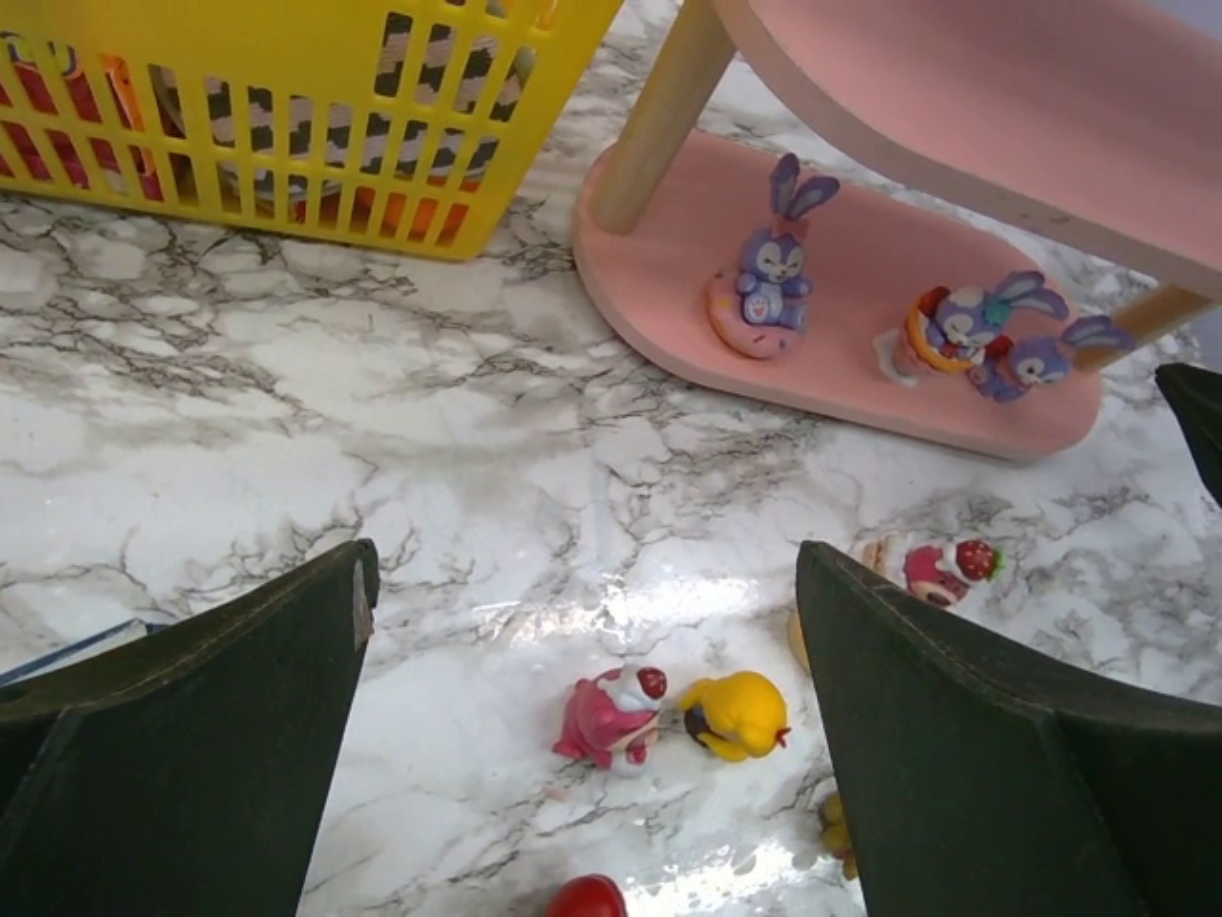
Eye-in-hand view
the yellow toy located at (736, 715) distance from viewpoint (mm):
322
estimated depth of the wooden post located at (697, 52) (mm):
316
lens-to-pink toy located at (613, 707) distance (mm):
300
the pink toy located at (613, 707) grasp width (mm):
41
